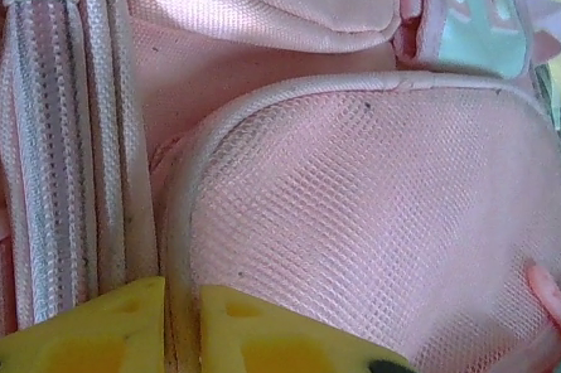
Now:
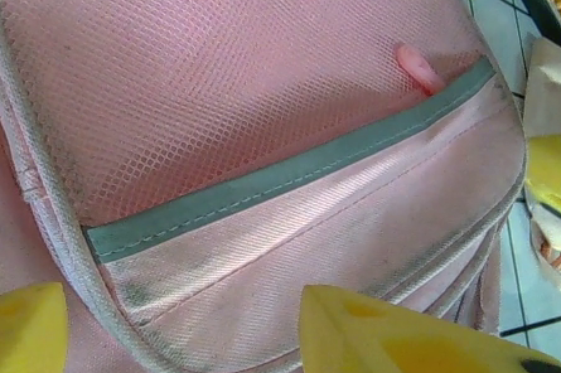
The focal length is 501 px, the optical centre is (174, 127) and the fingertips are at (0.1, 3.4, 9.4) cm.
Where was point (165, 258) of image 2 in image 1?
out of view
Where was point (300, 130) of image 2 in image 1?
out of view
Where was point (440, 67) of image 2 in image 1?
out of view
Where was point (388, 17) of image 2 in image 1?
[526, 231]
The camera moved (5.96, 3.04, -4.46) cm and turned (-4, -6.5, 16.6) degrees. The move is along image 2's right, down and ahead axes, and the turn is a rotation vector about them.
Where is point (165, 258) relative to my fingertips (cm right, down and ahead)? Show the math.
Same point in image 1: out of view, so can't triangulate
Depth by eye ~ 12.8 cm
Right of the camera = (x - centre x) * depth / focal length = (165 - 174) * 12.8 / 501 = -0.2 cm
Down from the camera = (y - centre y) * depth / focal length = (258 - 127) * 12.8 / 501 = 3.3 cm
From the fingertips = (right, down, depth) - fingertips = (-0.2, 3.3, 12.8) - (0.1, 3.4, 9.4) = (-0.3, -0.1, 3.4) cm
If I closed now, would that point be between the fingertips? no
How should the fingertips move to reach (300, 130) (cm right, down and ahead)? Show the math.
Same point in image 1: out of view, so can't triangulate
Depth by eye ~ 16.6 cm
Right of the camera = (x - centre x) * depth / focal length = (300 - 174) * 16.6 / 501 = 4.2 cm
Down from the camera = (y - centre y) * depth / focal length = (130 - 127) * 16.6 / 501 = 0.1 cm
From the fingertips = (right, down, depth) - fingertips = (4.2, 0.1, 16.6) - (0.1, 3.4, 9.4) = (4.1, -3.3, 7.2) cm
If I closed now, would that point be between the fingertips? no
